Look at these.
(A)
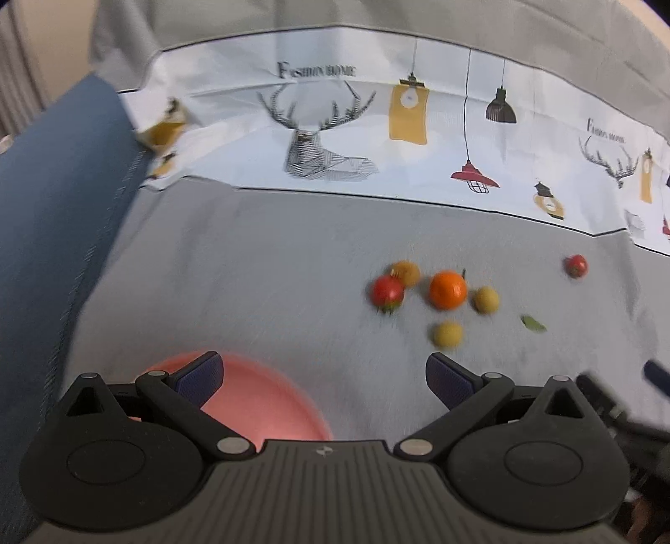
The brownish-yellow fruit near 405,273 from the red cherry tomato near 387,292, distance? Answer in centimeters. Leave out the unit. 3.1
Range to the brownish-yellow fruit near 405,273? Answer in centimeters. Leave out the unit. 30.6
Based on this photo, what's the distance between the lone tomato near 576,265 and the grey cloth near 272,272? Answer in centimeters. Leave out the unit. 39.3
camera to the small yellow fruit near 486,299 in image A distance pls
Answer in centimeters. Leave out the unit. 29.1
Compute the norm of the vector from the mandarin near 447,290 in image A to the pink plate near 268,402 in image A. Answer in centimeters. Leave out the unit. 19.3
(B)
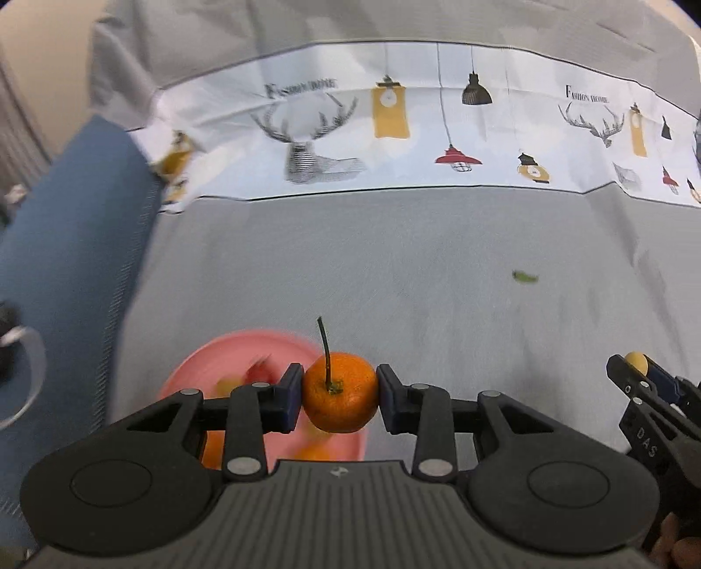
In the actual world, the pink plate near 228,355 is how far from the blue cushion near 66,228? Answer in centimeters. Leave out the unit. 24.9
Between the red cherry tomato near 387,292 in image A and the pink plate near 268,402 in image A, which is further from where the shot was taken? red cherry tomato
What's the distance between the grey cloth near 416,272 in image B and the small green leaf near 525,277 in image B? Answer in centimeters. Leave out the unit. 13.8
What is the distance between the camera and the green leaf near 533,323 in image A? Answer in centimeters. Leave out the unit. 29.2
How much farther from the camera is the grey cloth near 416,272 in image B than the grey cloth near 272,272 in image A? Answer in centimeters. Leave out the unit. 5.4
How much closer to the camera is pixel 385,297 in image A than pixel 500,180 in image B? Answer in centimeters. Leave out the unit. 15.9
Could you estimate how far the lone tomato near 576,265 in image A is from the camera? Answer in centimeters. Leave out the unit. 32.1
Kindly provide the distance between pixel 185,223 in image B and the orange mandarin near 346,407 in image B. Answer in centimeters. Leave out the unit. 40.7
